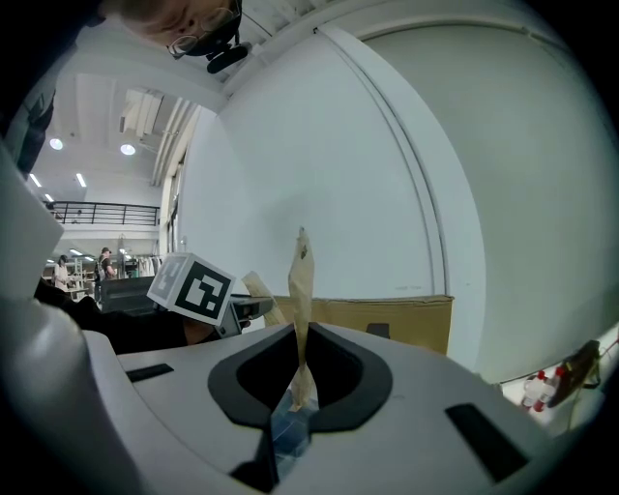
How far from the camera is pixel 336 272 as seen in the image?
41.6 centimetres

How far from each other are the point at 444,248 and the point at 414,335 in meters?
0.207

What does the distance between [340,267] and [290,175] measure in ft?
1.248

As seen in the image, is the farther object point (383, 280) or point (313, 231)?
point (313, 231)

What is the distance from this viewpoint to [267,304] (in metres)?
0.255

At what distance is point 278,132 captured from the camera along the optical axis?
22.01 inches

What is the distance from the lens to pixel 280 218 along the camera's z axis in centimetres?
53.8

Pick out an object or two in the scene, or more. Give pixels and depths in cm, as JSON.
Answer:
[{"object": "thin wrapper", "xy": [302, 289], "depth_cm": 9.4}]

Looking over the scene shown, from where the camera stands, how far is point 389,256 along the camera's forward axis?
0.338m

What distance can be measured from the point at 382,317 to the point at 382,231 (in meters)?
0.212

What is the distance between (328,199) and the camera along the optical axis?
432 millimetres

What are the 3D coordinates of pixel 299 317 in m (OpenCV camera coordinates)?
(-0.006, 0.046, 0.091)

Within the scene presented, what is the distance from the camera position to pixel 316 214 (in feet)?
1.488

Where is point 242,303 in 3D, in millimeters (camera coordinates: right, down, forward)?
(-102, 83, 205)

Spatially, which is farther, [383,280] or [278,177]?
[278,177]

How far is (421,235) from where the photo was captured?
0.296 m

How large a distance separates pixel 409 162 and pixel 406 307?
0.357 metres

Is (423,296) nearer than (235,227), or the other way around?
(423,296)
